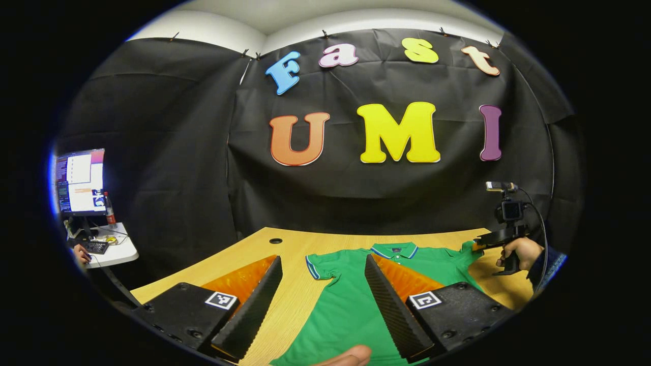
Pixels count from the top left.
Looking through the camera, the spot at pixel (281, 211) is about 779 millimeters away.
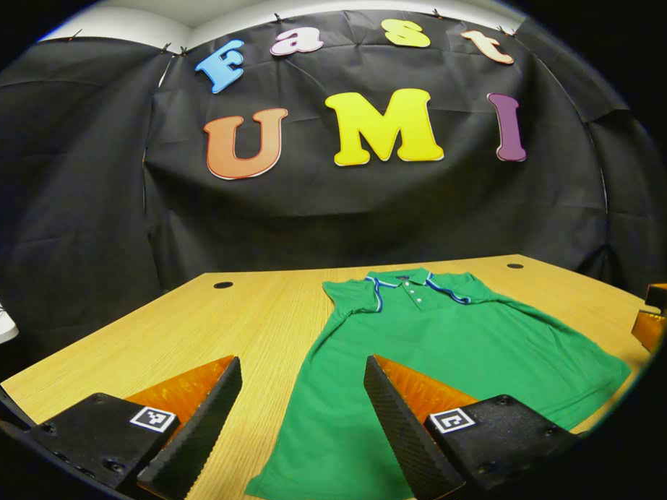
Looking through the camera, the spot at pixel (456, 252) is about 674 millimeters away.
